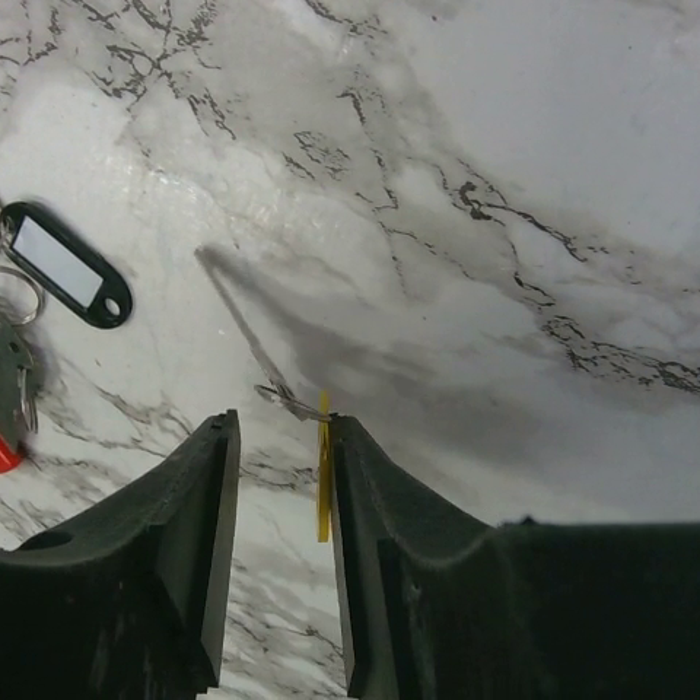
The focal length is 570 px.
The estimate for the length of the black-tagged key is five centimetres.
